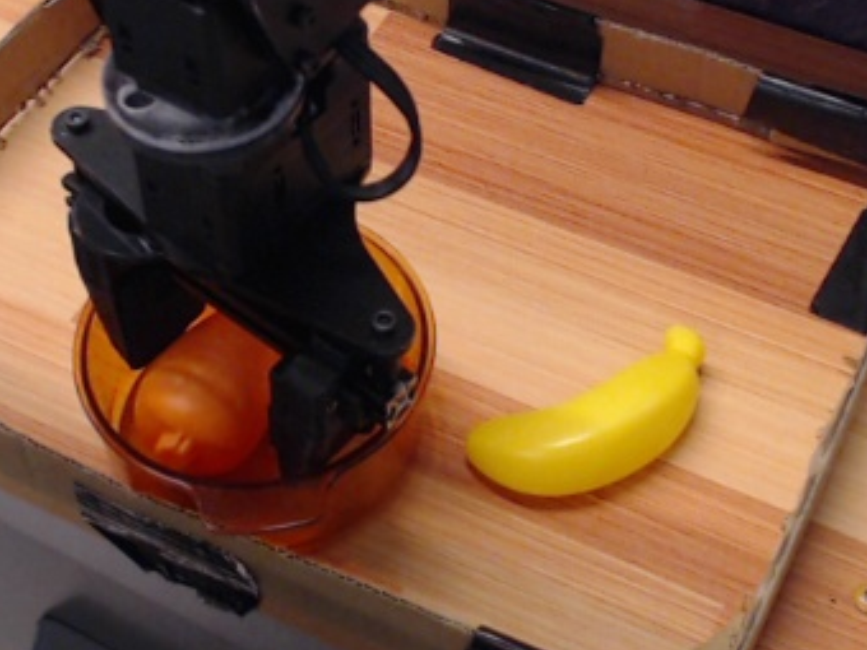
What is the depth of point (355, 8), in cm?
29.7
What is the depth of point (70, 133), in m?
0.355
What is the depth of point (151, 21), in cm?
28.0
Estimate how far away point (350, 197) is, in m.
0.341
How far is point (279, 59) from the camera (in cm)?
28.1
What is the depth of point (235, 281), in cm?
32.5
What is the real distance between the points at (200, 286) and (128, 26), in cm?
8.5
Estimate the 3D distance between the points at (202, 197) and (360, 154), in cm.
4.5
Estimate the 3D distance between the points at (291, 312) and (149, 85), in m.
0.058
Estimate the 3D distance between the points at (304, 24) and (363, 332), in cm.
7.0
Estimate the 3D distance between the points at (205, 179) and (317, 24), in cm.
4.0
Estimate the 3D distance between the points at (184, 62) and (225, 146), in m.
0.019
